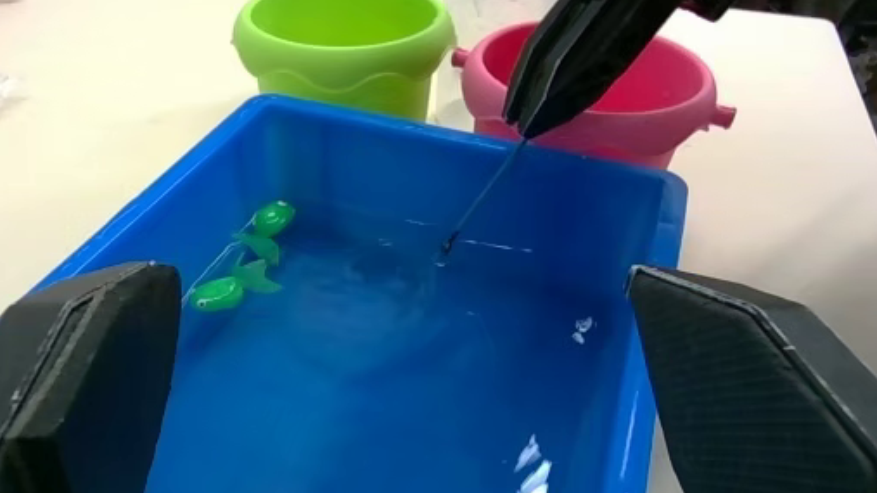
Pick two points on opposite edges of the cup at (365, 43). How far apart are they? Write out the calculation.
Real size ~ 10.4 cm
Edges: (235, 21), (441, 57)
Size in pixels = sqrt((441 - 235)**2 + (57 - 21)**2) = 209 px
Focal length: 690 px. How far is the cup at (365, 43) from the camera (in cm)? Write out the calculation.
Depth = focal length * real size / size in pixels = 690 * 10.4 / 209 = 34.3 cm
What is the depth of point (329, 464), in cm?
23.4
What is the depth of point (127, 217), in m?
0.239
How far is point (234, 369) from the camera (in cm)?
27.0
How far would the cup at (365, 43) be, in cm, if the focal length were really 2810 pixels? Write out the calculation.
Depth = focal length * real size / size in pixels = 2810 * 10.4 / 209 = 139.8 cm
